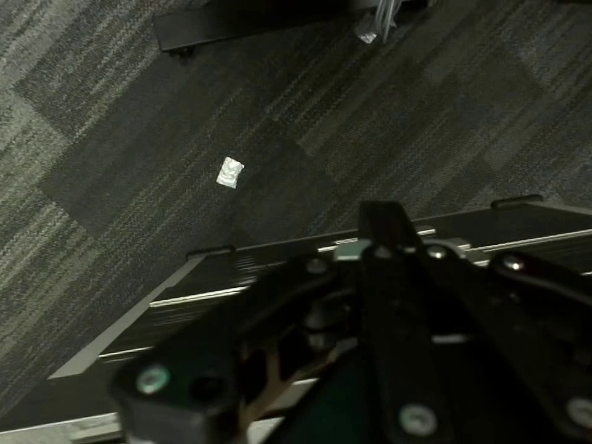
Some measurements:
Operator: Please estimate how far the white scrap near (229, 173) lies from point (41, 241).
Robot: Roughly 0.467 m
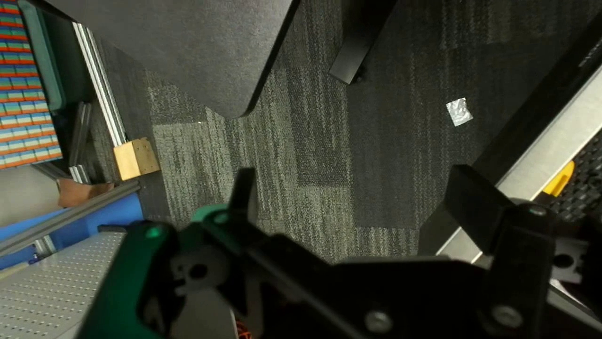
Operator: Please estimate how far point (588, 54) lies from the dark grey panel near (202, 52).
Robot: Roughly 0.261 m
